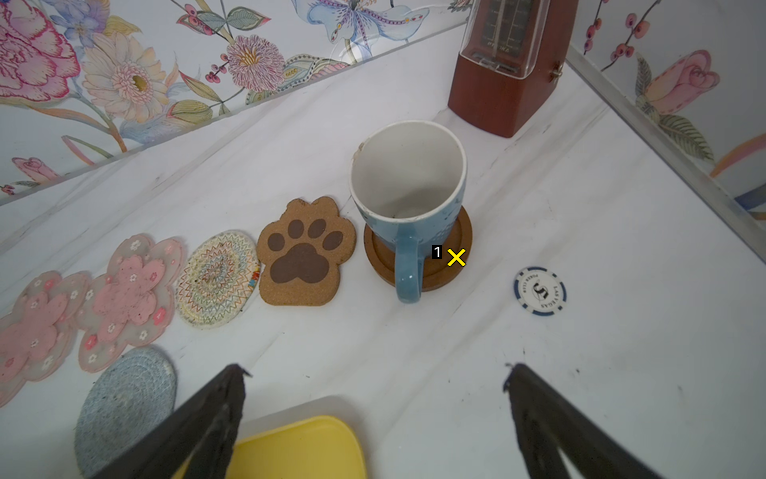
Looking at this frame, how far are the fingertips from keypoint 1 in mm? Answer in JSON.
{"result_mm": 180}
